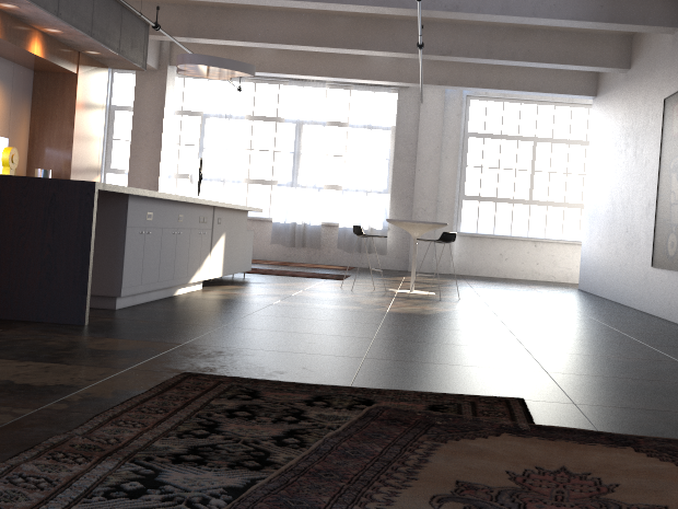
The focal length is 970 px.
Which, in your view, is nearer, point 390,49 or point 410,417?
point 410,417

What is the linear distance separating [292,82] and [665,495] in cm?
1797

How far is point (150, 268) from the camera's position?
846 centimetres

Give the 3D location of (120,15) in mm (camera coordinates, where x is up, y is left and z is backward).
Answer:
(2946, 2687, -12127)

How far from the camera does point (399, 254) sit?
792 inches

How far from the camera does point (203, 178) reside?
66.8 feet

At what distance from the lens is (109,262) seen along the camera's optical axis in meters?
7.72

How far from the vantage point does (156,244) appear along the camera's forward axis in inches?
339

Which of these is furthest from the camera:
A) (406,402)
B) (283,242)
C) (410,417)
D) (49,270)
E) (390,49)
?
(283,242)

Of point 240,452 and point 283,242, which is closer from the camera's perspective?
point 240,452

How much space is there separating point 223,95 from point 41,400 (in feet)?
55.5

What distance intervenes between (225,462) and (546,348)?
4468 millimetres

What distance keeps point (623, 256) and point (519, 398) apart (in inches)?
378

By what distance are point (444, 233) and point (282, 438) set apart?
27.9ft

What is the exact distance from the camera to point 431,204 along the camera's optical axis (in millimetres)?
19912

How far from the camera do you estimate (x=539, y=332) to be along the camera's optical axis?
27.4 ft

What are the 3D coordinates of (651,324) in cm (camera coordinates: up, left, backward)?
(-75, -332, -1011)

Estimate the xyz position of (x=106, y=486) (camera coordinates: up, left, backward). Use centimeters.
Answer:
(-63, 63, -270)

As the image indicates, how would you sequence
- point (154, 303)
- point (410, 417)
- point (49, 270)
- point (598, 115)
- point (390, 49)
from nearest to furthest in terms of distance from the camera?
point (410, 417) < point (49, 270) < point (154, 303) < point (390, 49) < point (598, 115)

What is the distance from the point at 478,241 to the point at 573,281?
2162 mm

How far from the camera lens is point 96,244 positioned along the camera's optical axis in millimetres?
7730

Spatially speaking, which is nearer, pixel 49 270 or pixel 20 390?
pixel 20 390

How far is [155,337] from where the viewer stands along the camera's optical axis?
6.19 metres
